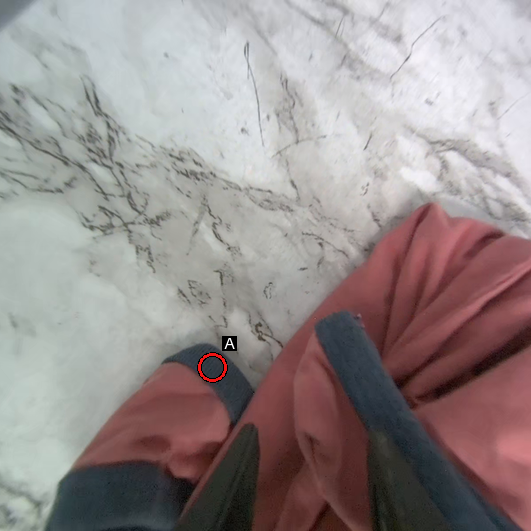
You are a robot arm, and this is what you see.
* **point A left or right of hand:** Left.
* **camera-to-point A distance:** 5.2in.
